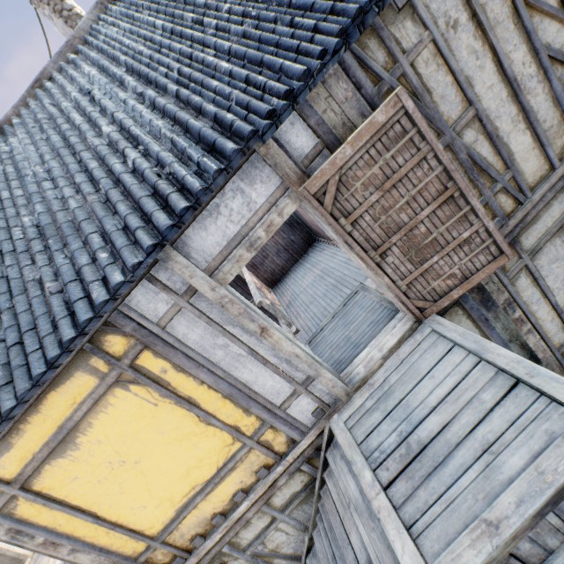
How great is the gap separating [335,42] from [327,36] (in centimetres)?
13

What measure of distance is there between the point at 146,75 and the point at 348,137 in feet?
7.39

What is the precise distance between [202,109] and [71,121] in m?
2.29

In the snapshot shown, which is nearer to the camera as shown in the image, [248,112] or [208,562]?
[248,112]

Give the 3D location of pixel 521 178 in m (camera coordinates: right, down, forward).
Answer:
(2.84, -1.23, 3.34)

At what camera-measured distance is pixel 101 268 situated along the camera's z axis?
89.7 inches

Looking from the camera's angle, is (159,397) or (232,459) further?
(232,459)

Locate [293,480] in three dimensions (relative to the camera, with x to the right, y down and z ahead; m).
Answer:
(0.16, 2.66, 3.77)

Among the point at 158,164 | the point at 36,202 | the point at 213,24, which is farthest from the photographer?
the point at 36,202

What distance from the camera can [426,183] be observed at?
274cm

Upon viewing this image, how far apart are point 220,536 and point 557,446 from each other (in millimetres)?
3917

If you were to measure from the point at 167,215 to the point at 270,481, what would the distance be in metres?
3.52

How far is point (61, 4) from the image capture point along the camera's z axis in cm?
658

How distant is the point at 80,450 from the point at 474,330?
16.3ft

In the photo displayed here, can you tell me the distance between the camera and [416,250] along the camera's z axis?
120 inches

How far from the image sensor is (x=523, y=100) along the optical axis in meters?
3.10

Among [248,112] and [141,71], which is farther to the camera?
[141,71]

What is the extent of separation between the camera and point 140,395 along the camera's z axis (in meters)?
3.04

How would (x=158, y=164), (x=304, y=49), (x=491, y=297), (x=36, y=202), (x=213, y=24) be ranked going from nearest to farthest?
(x=304, y=49), (x=158, y=164), (x=213, y=24), (x=36, y=202), (x=491, y=297)

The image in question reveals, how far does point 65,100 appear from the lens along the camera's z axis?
150 inches

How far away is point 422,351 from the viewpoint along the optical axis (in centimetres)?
322

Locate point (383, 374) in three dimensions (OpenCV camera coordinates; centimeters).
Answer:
(122, 111, 339)

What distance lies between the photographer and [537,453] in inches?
78.6
